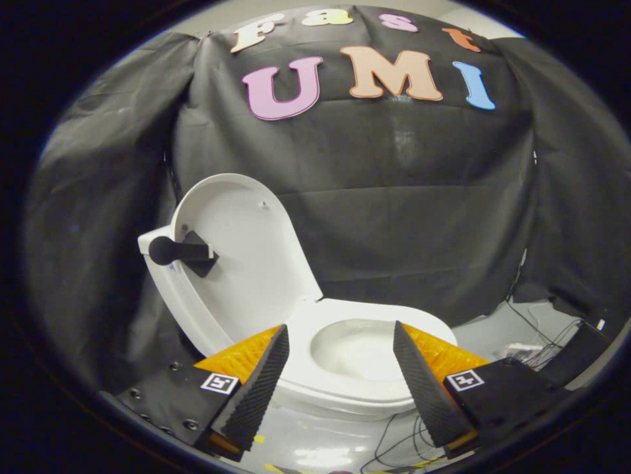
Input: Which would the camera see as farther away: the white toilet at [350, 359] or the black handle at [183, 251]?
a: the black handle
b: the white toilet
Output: b
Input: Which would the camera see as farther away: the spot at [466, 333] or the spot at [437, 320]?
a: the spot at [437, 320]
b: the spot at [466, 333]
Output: b
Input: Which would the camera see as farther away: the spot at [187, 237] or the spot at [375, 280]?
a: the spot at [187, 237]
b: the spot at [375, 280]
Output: b
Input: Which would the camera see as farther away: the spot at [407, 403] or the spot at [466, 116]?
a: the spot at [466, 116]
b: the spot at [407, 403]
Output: a
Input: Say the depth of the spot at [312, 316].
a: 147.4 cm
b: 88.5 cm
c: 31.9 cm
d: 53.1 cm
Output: d
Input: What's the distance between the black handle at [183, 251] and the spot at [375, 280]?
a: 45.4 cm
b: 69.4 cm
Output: b
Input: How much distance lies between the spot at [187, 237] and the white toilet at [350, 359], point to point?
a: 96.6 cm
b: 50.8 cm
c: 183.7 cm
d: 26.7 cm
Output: b
